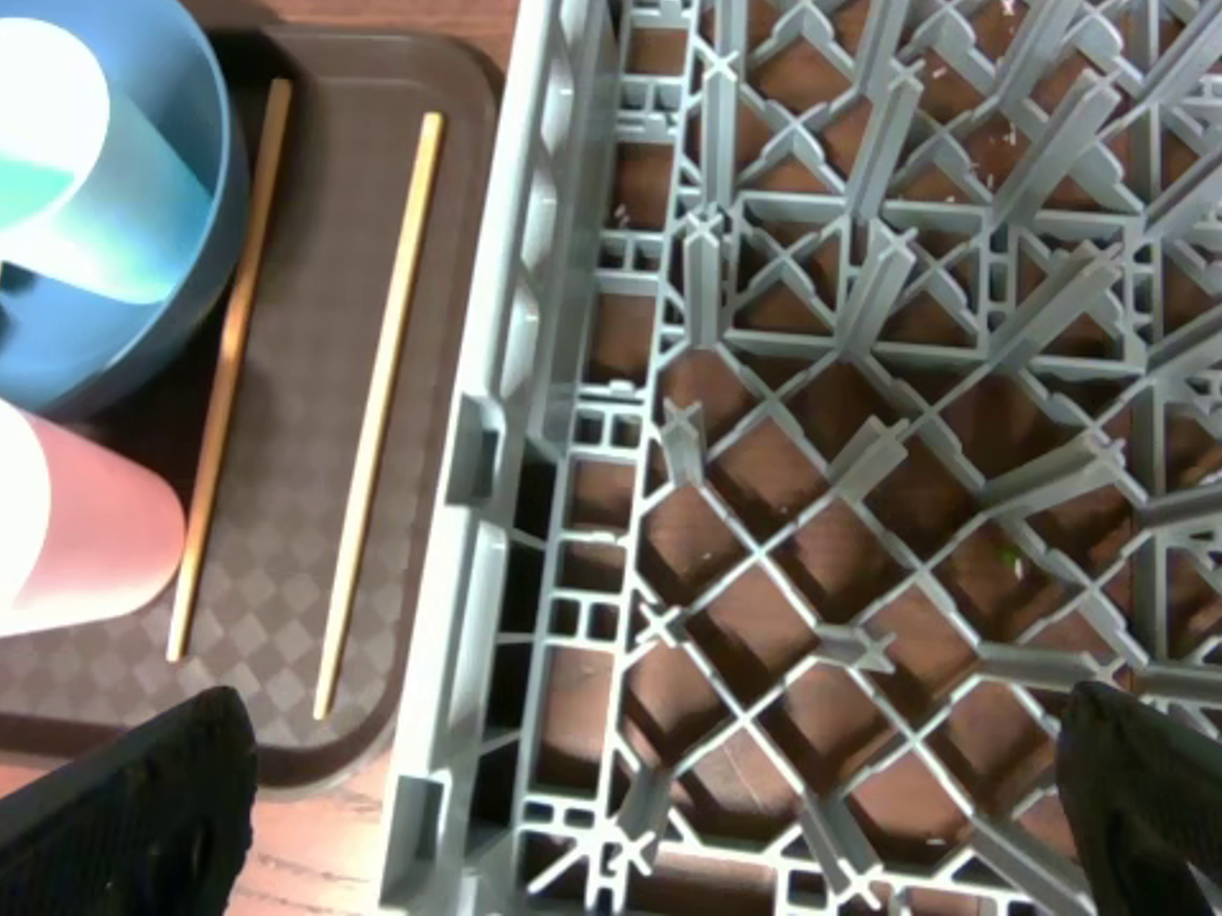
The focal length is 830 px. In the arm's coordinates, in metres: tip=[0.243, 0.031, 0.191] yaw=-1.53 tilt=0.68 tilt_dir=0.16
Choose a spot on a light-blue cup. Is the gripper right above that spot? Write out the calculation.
Light-blue cup: pixel (24, 162)
Where the gripper would land: (692, 691)
Gap right in the picture ~ -0.234 m
Gap up in the picture ~ 0.179 m
Picture right, in the arm's axes = (cos(yaw), sin(yaw)) = (cos(-1.53), sin(-1.53)) = (0.041, -0.999)
Picture up, in the arm's axes = (-sin(yaw), cos(yaw)) = (0.999, 0.041)
Move = gap right * picture right + gap up * picture up = -0.234 * (0.041, -0.999) + 0.179 * (0.999, 0.041) = (0.169, 0.241) m
Goal = tip + move = (0.243, 0.031) + (0.169, 0.241) = (0.412, 0.272) m
Length of the move = sqrt(0.169**2 + 0.241**2) = 0.294 m
Lined up (within 0.02 m)? 0.294 >= 0.02, so no
